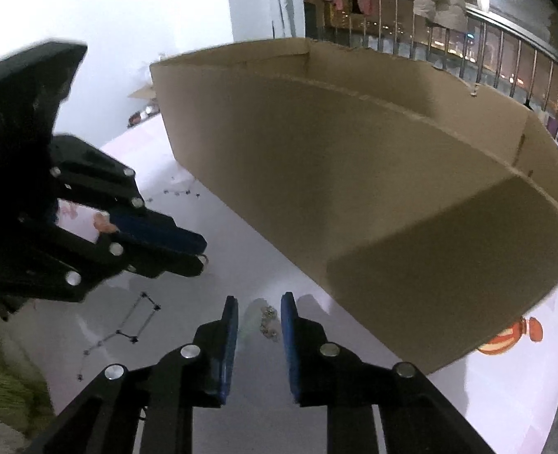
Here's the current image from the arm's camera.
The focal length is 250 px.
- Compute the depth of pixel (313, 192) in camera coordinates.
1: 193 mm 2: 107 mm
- 2
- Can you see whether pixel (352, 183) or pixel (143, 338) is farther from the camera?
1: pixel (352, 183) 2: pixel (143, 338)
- 2
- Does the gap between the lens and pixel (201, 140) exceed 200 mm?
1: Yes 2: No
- 2
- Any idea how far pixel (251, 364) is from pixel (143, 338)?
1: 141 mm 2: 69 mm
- 2
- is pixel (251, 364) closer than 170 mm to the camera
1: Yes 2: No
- 1
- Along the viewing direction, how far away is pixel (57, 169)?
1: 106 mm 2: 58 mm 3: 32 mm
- 1
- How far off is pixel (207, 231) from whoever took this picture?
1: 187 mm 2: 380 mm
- 1
